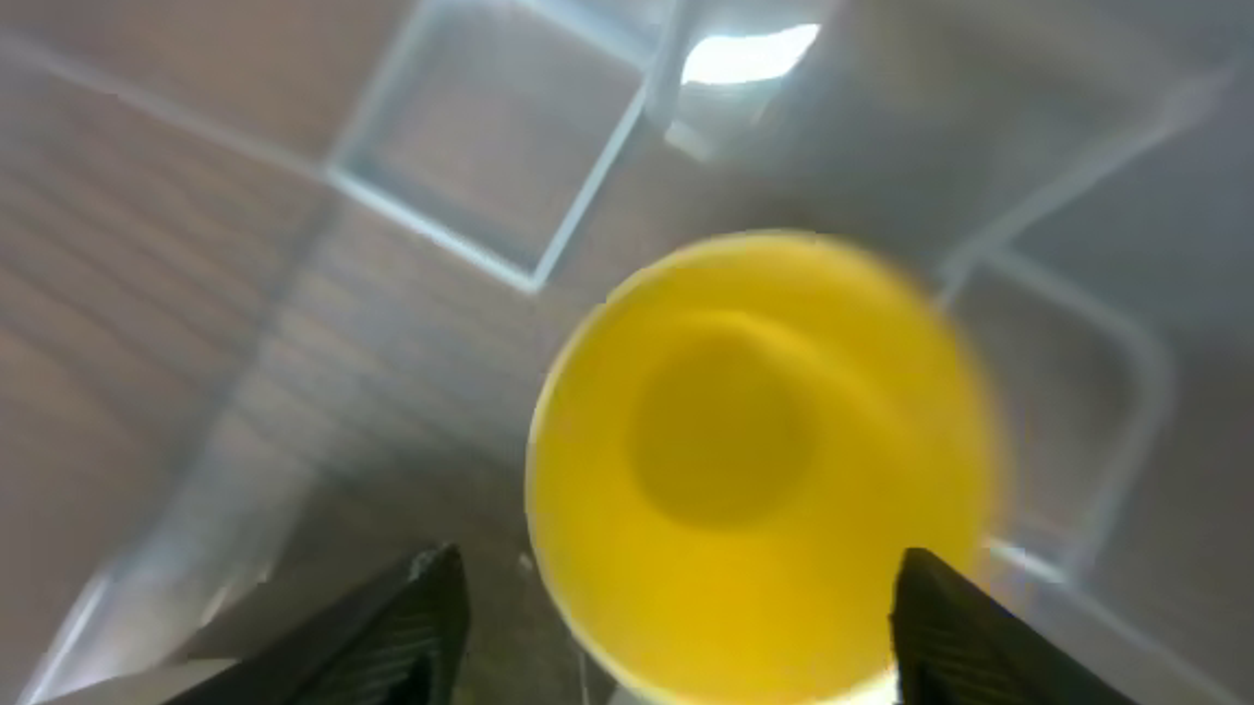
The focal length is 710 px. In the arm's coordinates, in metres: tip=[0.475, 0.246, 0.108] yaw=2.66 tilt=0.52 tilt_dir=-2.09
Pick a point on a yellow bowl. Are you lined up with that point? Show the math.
Yellow bowl: at (707, 498)
Spot straight below the gripper: (664, 506)
Offset right in the picture ≈ 0.012 m
Offset up in the picture ≈ 0.003 m
Picture right, in the arm's axes = (cos(yaw), sin(yaw)) = (cos(2.66), sin(2.66)) = (-0.886, 0.463)
Picture up, in the arm's axes = (-sin(yaw), cos(yaw)) = (-0.463, -0.886)
Move = offset right × picture right + offset up × picture up = 0.012 × (-0.886, 0.463) + 0.003 × (-0.463, -0.886) = (-0.012, 0.003) m
New position = tip + move = (0.475, 0.246) + (-0.012, 0.003) = (0.463, 0.249) m
Length of the move = √((-0.012)² + 0.003²) = 0.012 m
Lined up (within 0.02 m)? 0.012 < 0.02, so yes
